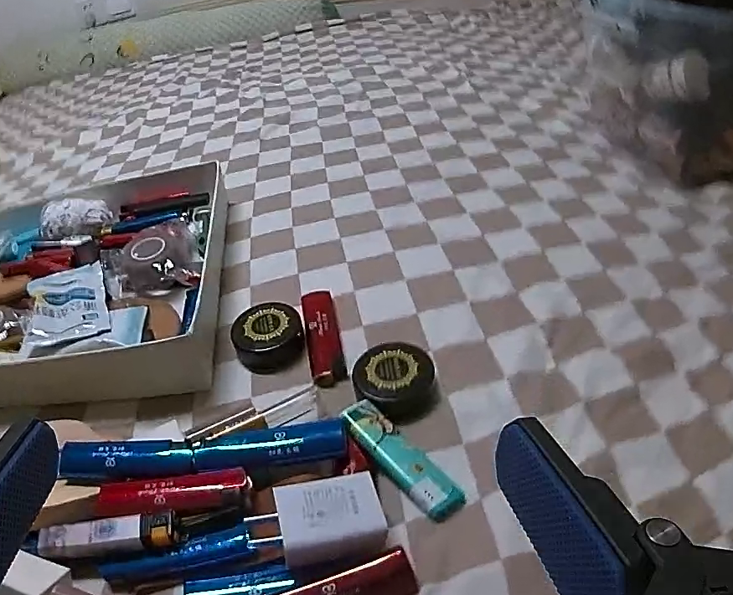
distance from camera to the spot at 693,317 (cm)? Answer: 32.8 centimetres.
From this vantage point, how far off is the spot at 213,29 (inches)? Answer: 43.2 inches.
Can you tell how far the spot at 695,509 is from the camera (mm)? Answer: 216 millimetres.
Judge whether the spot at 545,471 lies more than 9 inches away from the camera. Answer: No.
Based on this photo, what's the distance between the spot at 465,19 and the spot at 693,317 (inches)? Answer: 38.3 inches.
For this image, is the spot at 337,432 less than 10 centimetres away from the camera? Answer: No.
